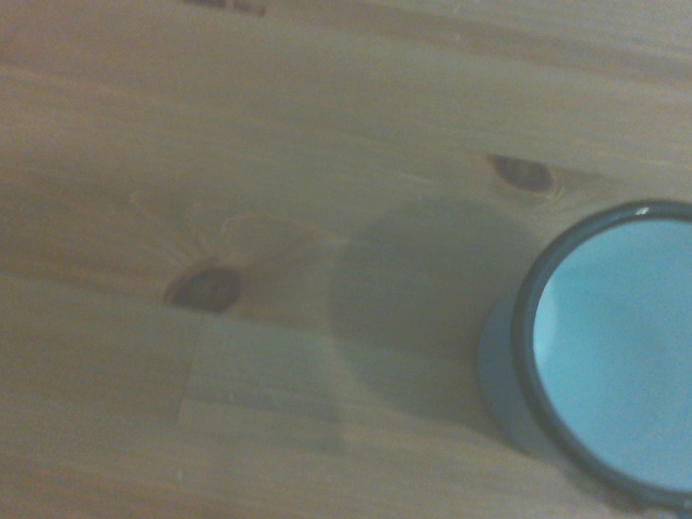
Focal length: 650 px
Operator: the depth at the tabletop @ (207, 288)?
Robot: Approximately 25.0 cm.
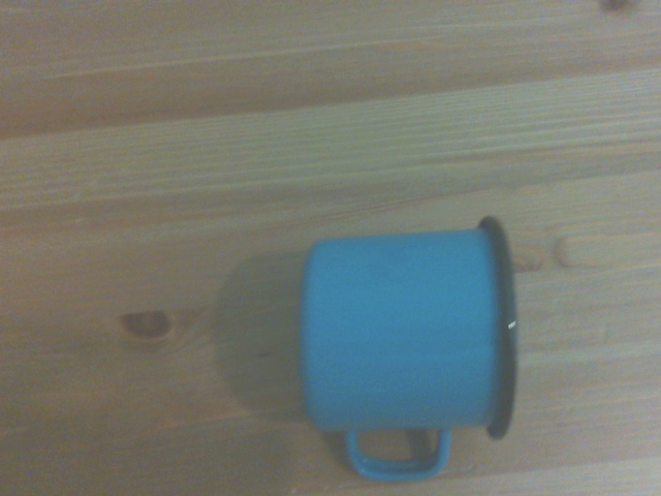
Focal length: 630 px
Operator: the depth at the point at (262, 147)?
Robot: Approximately 33.3 cm.
